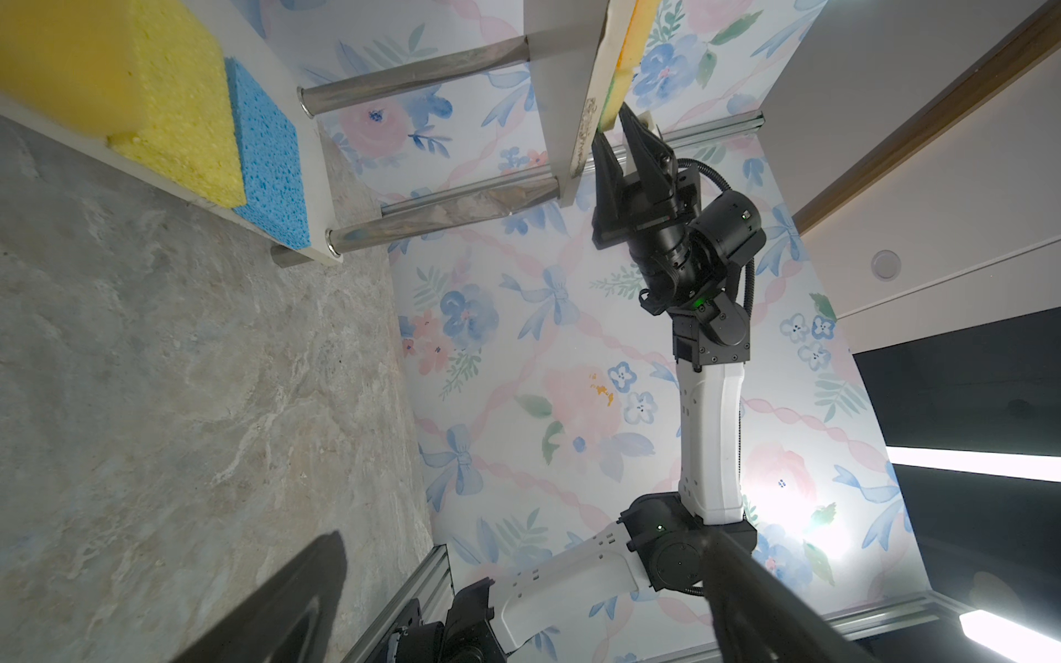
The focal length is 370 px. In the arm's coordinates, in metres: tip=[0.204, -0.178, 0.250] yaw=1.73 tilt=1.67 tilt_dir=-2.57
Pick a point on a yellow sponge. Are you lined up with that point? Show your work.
Yellow sponge: pixel (182, 143)
Spot straight below the gripper: left of the image
Gap right in the image ≈ -0.203 m (as if seen from straight overhead; perspective puts the point's pixel right of the landing spot)
Gap up in the image ≈ 0.139 m
Image right, in the arm's axes = (cos(yaw), sin(yaw)) = (cos(1.73), sin(1.73)) = (-0.159, 0.987)
Image up, in the arm's axes = (-sin(yaw), cos(yaw)) = (-0.987, -0.159)
Move = gap right × image right + gap up × image up = -0.203 × (-0.159, 0.987) + 0.139 × (-0.987, -0.159) = (-0.105, -0.222) m
Goal = tip + move = (0.204, -0.178) + (-0.105, -0.222) = (0.099, -0.400) m
Distance to move = √((-0.105)² + (-0.222)²) = 0.246 m
Lined up (within 0.02 m)? 0.246 ≥ 0.02, so no
